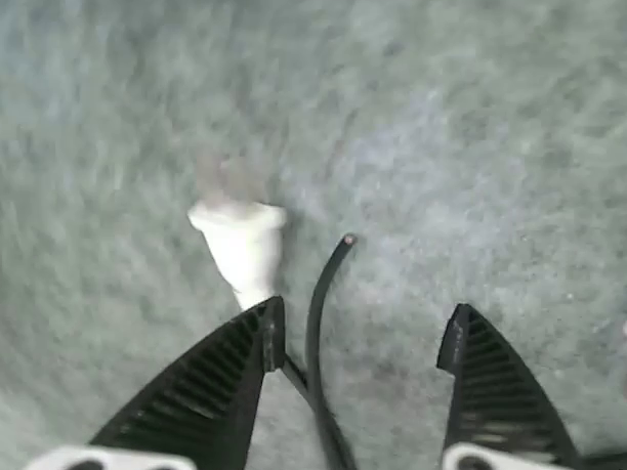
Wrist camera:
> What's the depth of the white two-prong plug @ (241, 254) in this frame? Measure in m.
approximately 0.134 metres
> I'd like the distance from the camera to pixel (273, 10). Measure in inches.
approximately 4.3 inches
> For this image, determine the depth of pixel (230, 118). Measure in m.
approximately 0.122 metres
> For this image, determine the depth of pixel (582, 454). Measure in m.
approximately 0.149 metres
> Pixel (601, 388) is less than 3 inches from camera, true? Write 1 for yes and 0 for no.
0
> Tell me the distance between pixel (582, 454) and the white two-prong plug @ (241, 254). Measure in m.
approximately 0.128 metres
